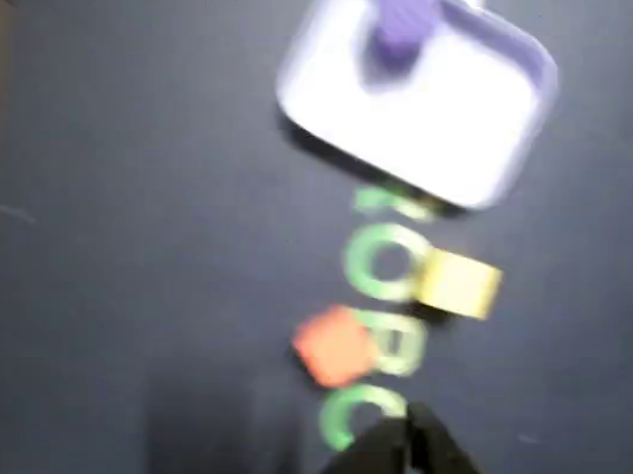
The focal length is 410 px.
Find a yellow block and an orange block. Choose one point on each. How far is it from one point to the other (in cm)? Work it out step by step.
Yellow block: at (459, 285), depth ≈ 18.4 cm
Orange block: at (335, 346), depth ≈ 18.9 cm
Offset across the image ≈ 6.3 cm
Depth offset = 18.9 − 18.4 = 0.5 cm
Straight-line distance = √(offset across the image² + depth offset²) = √(6.3² + 0.5²) = 6.3 cm
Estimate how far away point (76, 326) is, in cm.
20.2
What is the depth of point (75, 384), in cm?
20.6
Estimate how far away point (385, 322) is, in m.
0.21
